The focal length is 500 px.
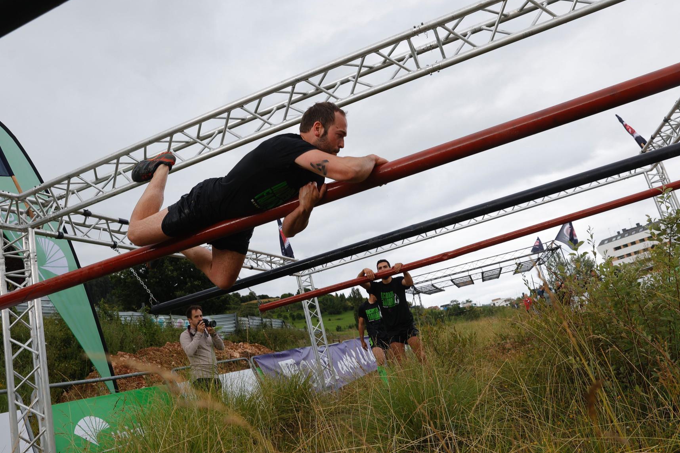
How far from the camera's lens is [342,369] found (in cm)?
1094

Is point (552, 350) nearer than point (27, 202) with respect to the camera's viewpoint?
Yes

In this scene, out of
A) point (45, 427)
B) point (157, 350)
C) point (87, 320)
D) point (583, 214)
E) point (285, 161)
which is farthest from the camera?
point (157, 350)

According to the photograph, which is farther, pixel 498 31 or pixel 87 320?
pixel 87 320

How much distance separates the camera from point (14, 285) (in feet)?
20.7

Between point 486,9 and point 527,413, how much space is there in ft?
14.3

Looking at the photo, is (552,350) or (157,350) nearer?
(552,350)

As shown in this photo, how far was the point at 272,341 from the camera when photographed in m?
16.8

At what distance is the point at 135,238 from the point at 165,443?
1267 mm

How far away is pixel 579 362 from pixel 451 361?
147 cm

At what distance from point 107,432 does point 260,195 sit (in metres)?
2.29

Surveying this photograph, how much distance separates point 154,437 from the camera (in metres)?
3.13

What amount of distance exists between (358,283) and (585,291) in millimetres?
2223

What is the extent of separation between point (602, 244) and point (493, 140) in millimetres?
82848

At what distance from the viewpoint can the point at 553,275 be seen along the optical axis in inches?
147

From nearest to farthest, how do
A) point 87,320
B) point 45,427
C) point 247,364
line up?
point 45,427 → point 87,320 → point 247,364

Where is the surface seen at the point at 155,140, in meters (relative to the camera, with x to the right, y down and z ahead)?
(-2.23, -1.03, 5.92)

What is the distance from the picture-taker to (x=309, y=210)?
235 cm

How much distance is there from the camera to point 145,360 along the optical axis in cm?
1039

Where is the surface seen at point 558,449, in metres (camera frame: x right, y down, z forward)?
(0.91, 0.93, 2.14)

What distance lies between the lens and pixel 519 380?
9.90 feet

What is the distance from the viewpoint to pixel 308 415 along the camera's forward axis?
159 inches

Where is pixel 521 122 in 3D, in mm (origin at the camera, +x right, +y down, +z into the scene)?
(703, -403, 1963)
